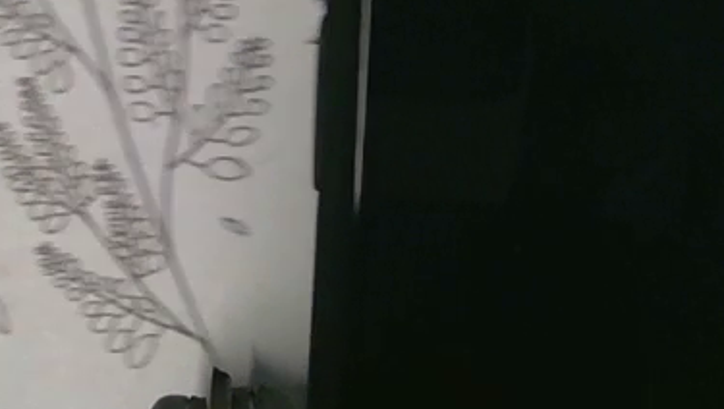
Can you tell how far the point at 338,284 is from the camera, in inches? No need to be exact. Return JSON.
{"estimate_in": 4}
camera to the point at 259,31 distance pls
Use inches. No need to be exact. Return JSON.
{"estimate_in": 4}
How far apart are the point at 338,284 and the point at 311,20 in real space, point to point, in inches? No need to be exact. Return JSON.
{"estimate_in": 1}
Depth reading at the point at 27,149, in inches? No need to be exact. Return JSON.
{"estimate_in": 4}
